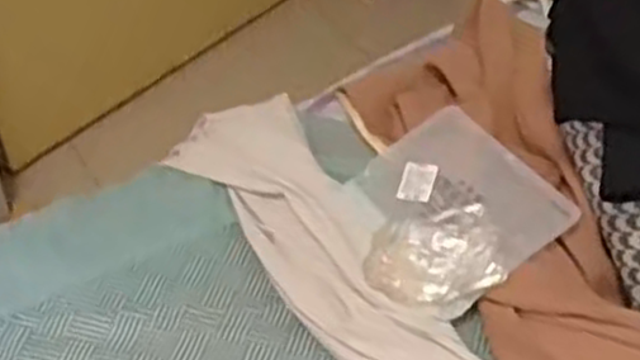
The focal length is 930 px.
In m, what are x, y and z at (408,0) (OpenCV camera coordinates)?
(0.196, -0.396, 2.063)

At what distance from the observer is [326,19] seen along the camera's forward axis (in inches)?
79.78

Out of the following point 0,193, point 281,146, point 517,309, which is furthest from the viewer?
point 0,193

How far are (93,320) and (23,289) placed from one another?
0.236ft

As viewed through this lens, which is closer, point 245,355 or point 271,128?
point 245,355

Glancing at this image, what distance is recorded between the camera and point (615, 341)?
71.3 centimetres

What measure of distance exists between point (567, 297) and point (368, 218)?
0.599 feet

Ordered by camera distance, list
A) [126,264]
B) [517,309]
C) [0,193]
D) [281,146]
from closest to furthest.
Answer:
[517,309] → [126,264] → [281,146] → [0,193]

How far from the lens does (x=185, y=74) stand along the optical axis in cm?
188.1

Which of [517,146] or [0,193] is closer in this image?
[517,146]

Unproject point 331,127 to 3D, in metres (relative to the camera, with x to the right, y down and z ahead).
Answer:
(0.011, -0.052, 0.924)

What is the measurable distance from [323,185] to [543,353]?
0.834ft

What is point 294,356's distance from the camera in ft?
2.470

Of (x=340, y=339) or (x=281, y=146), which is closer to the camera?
(x=340, y=339)

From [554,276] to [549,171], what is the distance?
0.134 meters

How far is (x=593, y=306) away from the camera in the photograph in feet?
2.394

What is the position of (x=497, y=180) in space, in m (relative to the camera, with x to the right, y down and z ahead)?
(0.154, 0.001, 0.815)

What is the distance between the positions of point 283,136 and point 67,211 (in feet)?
0.716

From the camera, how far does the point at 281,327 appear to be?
0.769 meters

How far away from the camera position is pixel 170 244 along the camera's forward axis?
2.744ft

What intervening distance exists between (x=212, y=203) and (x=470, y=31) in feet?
1.113

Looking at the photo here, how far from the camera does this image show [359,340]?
751 millimetres

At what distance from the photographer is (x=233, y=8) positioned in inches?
80.17
